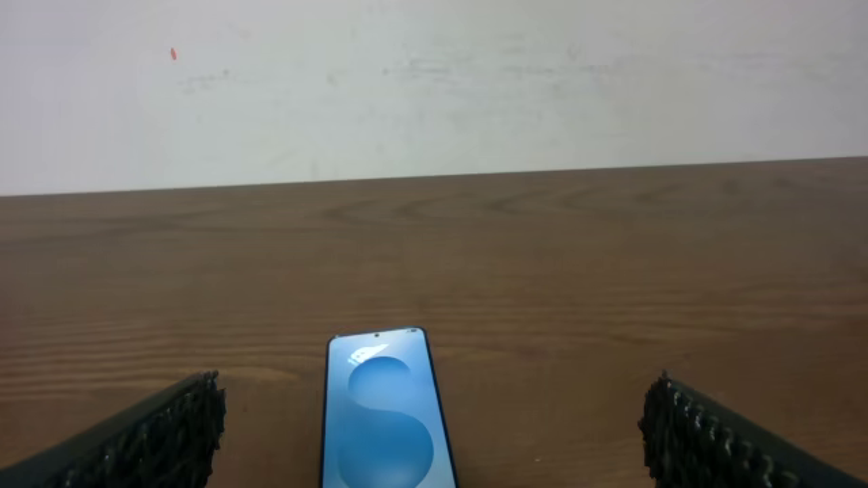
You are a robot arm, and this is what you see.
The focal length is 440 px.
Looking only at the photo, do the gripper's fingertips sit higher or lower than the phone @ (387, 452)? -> Higher
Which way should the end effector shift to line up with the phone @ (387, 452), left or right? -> Left
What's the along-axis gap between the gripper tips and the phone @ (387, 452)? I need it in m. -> 0.103 m
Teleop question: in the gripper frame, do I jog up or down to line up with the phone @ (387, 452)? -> Down
